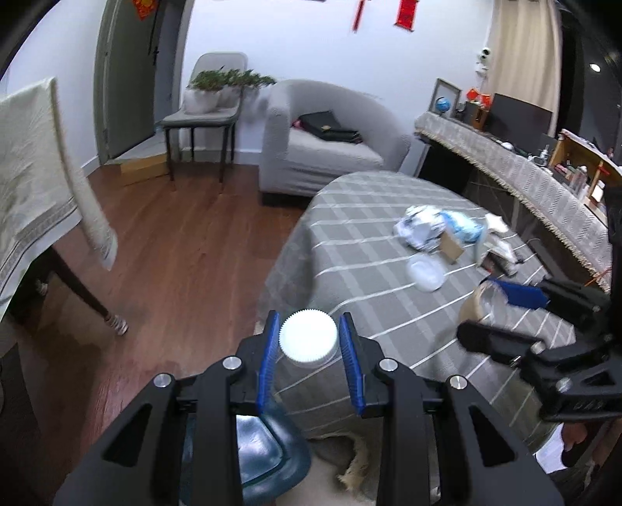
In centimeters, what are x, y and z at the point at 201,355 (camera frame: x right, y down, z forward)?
(-31.1, 28.3, 60.3)

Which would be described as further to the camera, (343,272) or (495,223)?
(495,223)

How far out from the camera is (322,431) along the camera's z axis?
9.68 inches

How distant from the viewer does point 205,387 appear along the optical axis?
6.2 centimetres

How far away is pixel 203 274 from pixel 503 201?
1766mm

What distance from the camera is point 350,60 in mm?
1165

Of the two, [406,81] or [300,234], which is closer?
[300,234]

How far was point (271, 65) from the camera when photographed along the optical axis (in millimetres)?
1163

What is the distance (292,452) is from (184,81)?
198.8cm

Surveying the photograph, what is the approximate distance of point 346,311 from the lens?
0.552 feet

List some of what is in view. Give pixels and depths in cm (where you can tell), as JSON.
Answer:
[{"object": "round tabletop", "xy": [350, 241], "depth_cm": 23.2}, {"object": "clear lid", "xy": [425, 273]}, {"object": "blue-white wrapper", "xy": [463, 228], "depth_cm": 28.6}, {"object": "brown paper cup", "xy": [472, 307], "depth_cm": 11.5}, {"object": "armchair", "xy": [330, 154], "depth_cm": 102.2}, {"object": "bottle", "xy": [309, 338], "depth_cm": 11.0}]

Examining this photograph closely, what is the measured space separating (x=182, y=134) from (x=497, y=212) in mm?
2270

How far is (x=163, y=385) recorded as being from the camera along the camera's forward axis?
6.0cm

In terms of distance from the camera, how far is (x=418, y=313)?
17.8 cm

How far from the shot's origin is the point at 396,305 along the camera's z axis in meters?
0.181

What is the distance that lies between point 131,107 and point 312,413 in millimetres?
2700

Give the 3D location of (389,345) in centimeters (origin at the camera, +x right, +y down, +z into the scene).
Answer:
(5.6, 6.1, 15.1)

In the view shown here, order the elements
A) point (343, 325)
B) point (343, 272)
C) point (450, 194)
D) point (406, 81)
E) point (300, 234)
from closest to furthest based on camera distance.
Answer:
point (343, 325), point (343, 272), point (300, 234), point (450, 194), point (406, 81)
